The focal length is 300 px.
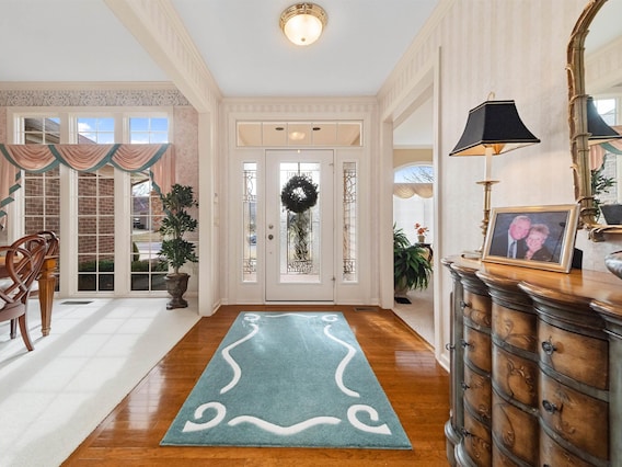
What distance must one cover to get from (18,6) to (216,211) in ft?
8.31

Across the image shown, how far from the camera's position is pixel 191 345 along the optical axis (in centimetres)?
271

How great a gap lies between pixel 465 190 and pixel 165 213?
3727mm

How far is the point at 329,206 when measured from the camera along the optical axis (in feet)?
13.5

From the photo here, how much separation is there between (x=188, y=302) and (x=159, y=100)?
2.90 meters

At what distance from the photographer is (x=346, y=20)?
257 centimetres

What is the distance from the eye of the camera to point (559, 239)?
117 cm

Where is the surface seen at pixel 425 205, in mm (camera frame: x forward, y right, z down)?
(7411, 2843, -694)

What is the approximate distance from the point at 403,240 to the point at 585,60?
11.6ft

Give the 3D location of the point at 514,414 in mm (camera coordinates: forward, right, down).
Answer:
(987, 670, 600)

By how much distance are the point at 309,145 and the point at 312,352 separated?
2.72m

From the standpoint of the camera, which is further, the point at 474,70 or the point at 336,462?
the point at 474,70

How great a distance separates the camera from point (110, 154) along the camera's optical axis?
4061 millimetres

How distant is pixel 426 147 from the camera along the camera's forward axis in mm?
6696

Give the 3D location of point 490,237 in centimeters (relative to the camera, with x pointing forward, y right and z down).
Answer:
(145, 87, 2)

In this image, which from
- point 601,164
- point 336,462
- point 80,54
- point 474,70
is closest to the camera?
point 601,164

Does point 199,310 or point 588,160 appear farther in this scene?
point 199,310

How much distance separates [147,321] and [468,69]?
12.8 ft

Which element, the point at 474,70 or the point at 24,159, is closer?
the point at 474,70

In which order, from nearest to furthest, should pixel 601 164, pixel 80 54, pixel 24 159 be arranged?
pixel 601 164, pixel 80 54, pixel 24 159

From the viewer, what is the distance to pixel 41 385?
2.03 metres

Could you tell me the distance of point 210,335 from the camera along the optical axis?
9.67 ft

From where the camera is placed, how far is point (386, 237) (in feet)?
13.2
